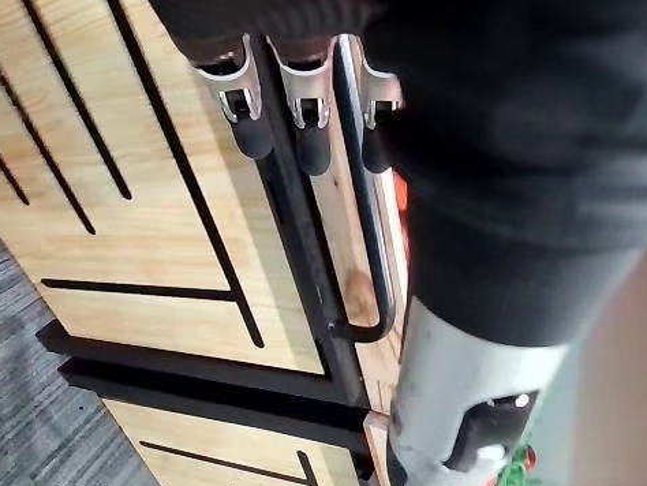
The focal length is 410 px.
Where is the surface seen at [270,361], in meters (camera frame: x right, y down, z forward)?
(-0.056, 0.128, 0.448)

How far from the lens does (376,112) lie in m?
0.144

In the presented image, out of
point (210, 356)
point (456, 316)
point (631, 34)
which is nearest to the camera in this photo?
point (631, 34)

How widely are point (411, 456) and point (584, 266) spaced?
0.188 feet

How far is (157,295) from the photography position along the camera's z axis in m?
0.472

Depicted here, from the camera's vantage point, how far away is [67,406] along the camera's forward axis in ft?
2.339

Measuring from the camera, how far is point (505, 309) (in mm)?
60

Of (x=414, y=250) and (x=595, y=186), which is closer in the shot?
(x=595, y=186)

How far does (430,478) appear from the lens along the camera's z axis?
8.7 cm

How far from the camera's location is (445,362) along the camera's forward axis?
2.78 inches

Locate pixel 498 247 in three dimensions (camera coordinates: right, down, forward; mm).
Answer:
(24, 1, 55)

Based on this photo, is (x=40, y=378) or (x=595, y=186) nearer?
(x=595, y=186)

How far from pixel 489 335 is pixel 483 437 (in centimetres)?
2.6

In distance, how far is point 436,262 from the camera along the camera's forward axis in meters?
0.064

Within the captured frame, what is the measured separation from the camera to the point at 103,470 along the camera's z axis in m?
0.762

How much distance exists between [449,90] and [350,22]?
1.11 inches

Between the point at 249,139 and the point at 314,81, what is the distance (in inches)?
1.59

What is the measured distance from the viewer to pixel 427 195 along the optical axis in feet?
0.196

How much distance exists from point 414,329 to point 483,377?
1.5cm

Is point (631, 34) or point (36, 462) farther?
point (36, 462)

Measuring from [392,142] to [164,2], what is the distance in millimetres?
53

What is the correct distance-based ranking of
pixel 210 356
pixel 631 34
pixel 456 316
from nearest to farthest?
pixel 631 34 → pixel 456 316 → pixel 210 356

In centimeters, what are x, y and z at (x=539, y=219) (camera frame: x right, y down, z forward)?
(2.8, -0.3, 5.1)
